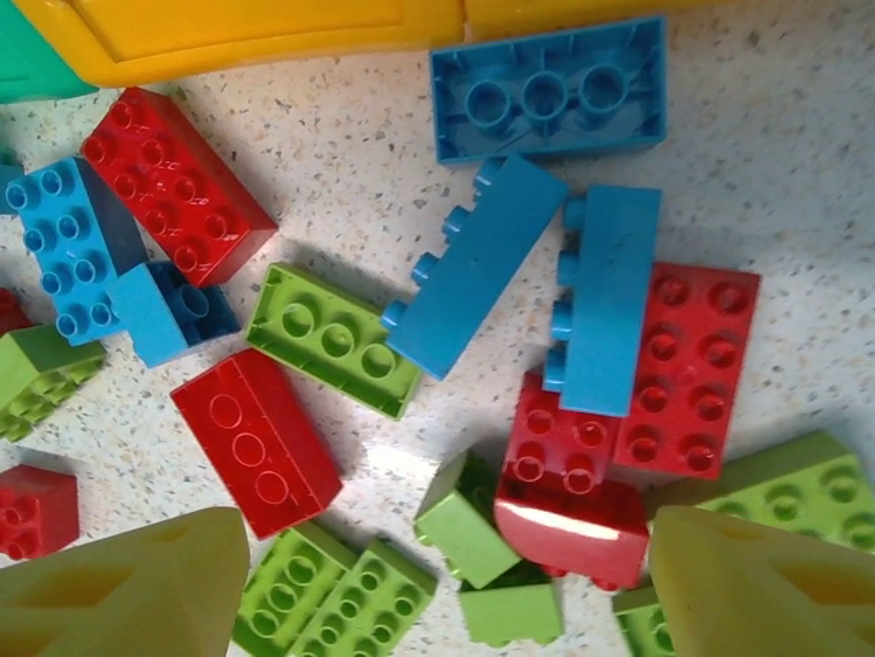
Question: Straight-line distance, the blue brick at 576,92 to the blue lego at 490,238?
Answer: approx. 4.9 cm

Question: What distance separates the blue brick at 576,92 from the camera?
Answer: approx. 15.0 cm

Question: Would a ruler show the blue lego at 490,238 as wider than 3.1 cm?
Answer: nope

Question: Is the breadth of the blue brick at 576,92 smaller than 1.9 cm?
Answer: nope

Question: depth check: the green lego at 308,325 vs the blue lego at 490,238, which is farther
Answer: the green lego

